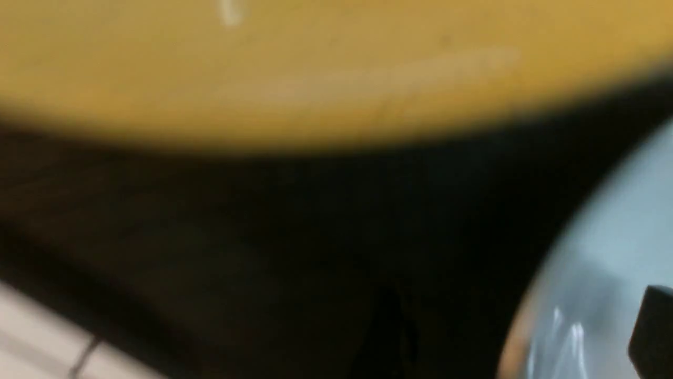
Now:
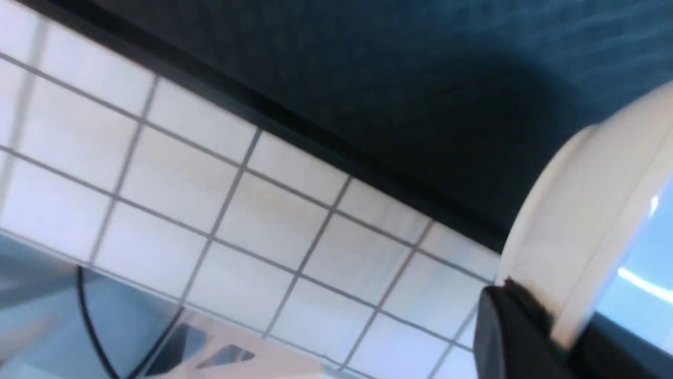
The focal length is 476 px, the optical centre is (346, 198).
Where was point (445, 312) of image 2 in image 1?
out of view
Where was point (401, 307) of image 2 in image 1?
out of view
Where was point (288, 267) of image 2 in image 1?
out of view
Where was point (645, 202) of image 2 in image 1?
moved
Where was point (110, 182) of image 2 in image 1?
out of view
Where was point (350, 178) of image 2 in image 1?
out of view
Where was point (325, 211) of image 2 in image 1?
out of view
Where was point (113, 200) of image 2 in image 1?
out of view
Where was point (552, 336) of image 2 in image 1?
on the gripper
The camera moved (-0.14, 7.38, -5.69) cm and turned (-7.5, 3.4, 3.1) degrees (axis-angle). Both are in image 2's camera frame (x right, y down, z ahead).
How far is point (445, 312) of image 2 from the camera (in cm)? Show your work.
Match in image 1: out of view, so can't triangulate
Depth by eye ≈ 26.4 cm
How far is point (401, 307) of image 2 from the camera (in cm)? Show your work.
Match in image 1: out of view, so can't triangulate
Depth by eye ≈ 26.2 cm
